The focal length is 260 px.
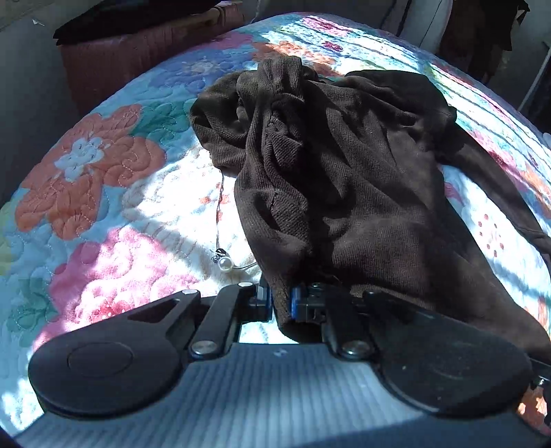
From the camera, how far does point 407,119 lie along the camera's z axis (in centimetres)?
28.5

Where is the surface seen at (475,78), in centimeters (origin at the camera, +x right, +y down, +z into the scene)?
(98.1, -67.1, 86.5)

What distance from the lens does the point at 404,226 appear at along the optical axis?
0.178 metres

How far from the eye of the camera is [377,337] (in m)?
0.066

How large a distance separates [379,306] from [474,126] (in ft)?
1.689

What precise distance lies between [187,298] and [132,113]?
264 mm

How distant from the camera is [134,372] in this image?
4.6 centimetres

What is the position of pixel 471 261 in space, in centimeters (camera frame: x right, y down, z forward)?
(18.1, 4.5, 18.9)

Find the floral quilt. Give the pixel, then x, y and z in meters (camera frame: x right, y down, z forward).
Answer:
(86, 179), at (-0.189, -0.033, 0.200)

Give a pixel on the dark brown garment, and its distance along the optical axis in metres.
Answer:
[344,172], 0.203 metres

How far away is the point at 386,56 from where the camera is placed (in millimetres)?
505

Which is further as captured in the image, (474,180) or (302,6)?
(302,6)

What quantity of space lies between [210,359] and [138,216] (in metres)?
0.174

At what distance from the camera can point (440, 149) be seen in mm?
280

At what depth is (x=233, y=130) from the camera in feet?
0.769

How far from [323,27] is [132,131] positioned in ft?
2.042

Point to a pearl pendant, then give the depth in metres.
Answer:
[226,264], 0.183 metres

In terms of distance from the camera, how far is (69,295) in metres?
0.148

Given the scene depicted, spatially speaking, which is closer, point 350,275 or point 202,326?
point 202,326

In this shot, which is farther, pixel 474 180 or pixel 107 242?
pixel 474 180
